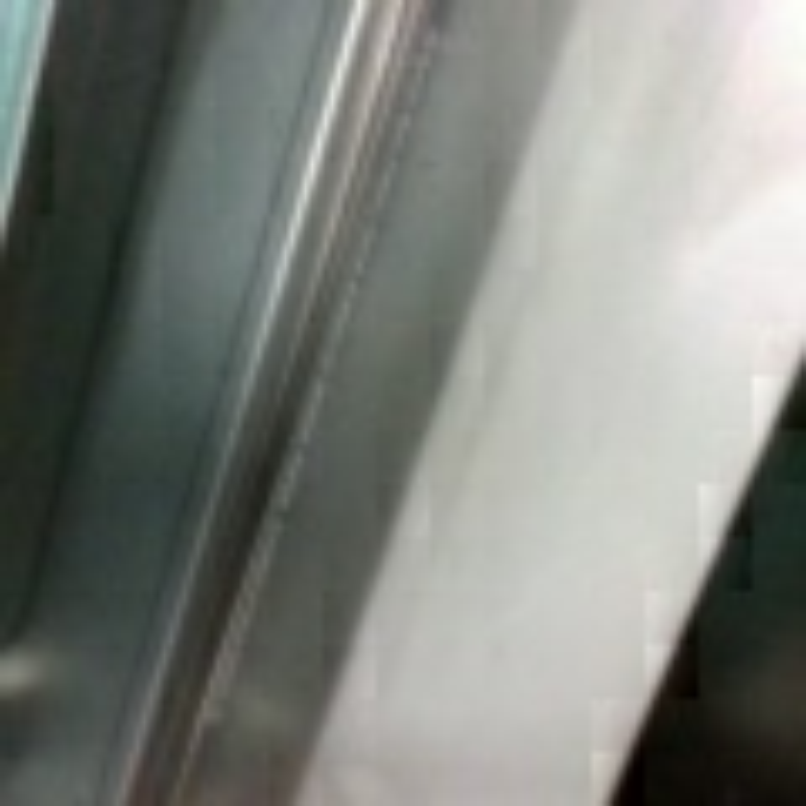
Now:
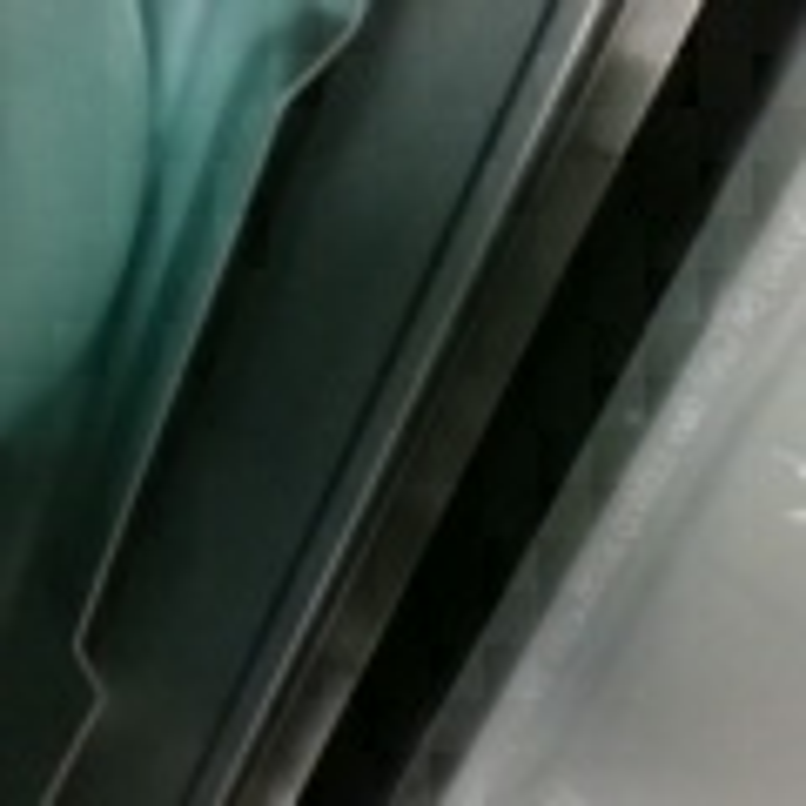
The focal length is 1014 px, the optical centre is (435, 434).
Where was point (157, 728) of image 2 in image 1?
[94, 650]
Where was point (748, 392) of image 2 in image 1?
[565, 270]
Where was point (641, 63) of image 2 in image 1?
out of view
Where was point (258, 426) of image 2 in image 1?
[150, 356]
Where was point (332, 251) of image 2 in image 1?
[193, 189]
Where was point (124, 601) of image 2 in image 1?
[55, 536]
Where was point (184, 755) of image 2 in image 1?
[119, 671]
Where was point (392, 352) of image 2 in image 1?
[251, 269]
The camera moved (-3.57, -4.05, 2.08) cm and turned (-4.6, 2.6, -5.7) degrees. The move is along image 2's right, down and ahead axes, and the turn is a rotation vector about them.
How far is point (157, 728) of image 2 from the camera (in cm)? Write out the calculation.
Same point in image 1: (94, 650)
Lens distortion: small
Without the rotation = (94, 650) rotated by (4.6, -2.6, 5.7) degrees = (31, 532)
Shift in y = 532 - 728 = -196 px
Pixels from centre = 532 - 434 = 98 px
Depth = (focal length * move down - pixels from centre * move ahead) / shift = (1014 * (-4.05) - 98 * 2.08) / (-196) = (-4106.7 - 203.84) / (-196) = -4310.54 / (-196) = 22.0 cm
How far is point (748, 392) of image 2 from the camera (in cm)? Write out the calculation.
Same point in image 1: (565, 270)
Lens distortion: small
Without the rotation = (565, 270) rotated by (4.6, -2.6, 5.7) degrees = (540, 198)
Shift in x = 540 - 748 = -208 px
Pixels from centre = 540 - 435 = 105 px
Depth = (focal length * move right - pixels from centre * move ahead) / shift = (1014 * (-3.57) - 105 * 2.08) / (-208) = (-3619.98 - 218.4) / (-208) = -3838.38 / (-208) = 18.5 cm
